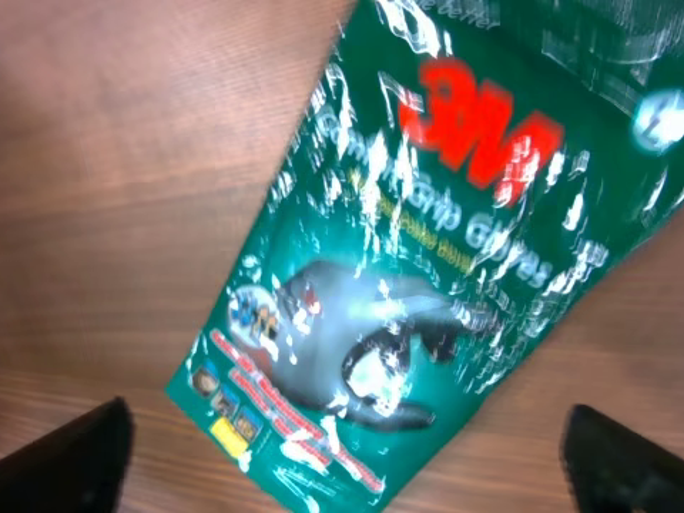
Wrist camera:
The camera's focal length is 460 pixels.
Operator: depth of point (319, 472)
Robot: 9.2 in.
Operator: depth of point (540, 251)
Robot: 6.7 in.
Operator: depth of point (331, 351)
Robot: 8.5 in.
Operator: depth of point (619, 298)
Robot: 6.9 in.
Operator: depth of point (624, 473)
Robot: 2.9 in.
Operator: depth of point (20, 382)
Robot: 14.3 in.
